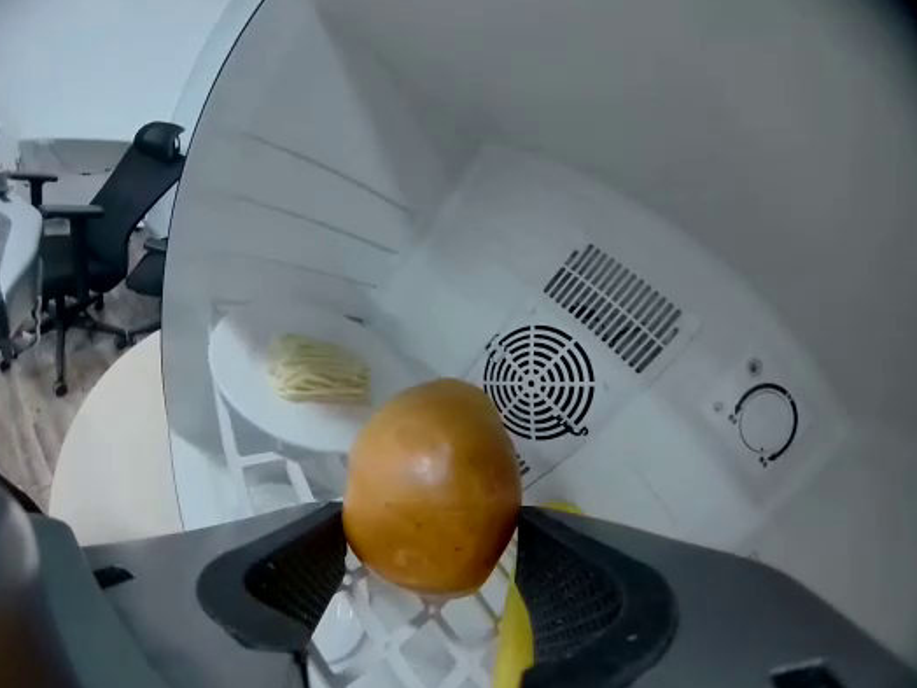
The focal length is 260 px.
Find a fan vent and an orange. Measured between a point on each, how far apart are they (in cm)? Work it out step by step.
Fan vent: at (536, 380), depth: about 17.1 cm
Orange: at (429, 485), depth: about 7.3 cm
Difference in the image plane: about 7.8 cm
Depth difference = 17.1 - 7.3 = 9.8 cm
Straight-line distance = sqrt(difference in the image plane^2 + depth difference^2) = sqrt(7.8^2 + 9.8^2) = 12.5 cm
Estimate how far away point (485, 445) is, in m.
0.082
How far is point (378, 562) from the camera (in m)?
0.074
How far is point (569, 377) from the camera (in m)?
0.159
